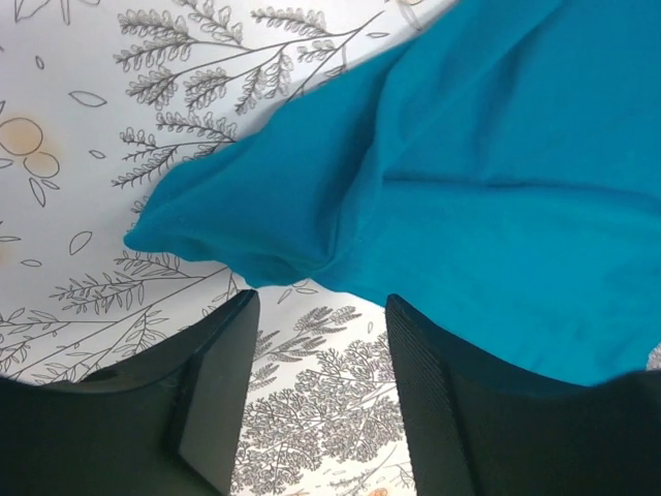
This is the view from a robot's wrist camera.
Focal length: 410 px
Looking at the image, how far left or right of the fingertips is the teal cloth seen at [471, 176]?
Approximately 2.6 inches right.
